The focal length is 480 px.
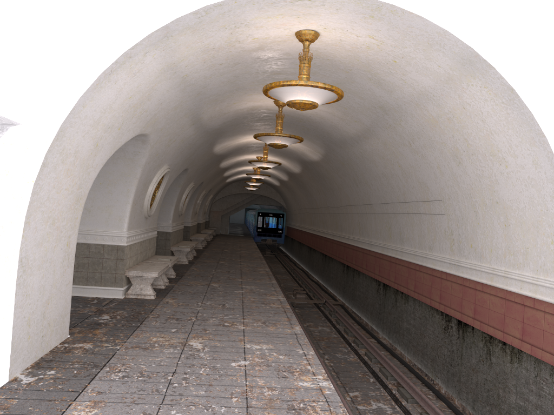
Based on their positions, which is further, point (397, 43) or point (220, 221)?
point (220, 221)

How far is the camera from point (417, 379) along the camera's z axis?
8.59m

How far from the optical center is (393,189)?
33.6ft

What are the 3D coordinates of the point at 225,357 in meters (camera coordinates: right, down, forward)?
(-0.61, 1.79, 5.69)

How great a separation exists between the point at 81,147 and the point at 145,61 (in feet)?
3.92

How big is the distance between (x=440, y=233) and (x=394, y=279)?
267cm

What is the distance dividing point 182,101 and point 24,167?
244cm

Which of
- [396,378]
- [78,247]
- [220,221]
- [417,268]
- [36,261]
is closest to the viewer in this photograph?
[36,261]

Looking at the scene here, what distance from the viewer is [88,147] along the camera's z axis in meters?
5.55

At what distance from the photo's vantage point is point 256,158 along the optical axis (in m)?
19.2

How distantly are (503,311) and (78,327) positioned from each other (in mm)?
5719

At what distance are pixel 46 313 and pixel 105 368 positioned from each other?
946 millimetres

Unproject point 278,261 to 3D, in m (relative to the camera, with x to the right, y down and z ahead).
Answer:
(0.08, 3.32, 29.63)

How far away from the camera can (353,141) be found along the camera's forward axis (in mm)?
10556

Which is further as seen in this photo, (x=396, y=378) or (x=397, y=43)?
(x=396, y=378)

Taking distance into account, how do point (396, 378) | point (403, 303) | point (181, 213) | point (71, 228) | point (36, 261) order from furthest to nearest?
point (181, 213) > point (403, 303) > point (396, 378) > point (71, 228) > point (36, 261)

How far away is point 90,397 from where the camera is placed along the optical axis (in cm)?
426

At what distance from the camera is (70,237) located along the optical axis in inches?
231

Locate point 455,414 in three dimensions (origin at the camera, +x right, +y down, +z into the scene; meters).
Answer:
(2.63, 3.04, 7.06)

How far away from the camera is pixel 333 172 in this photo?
14524mm

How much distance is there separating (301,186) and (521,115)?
55.6 ft

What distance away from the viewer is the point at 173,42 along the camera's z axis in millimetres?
5161

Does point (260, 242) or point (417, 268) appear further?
point (260, 242)
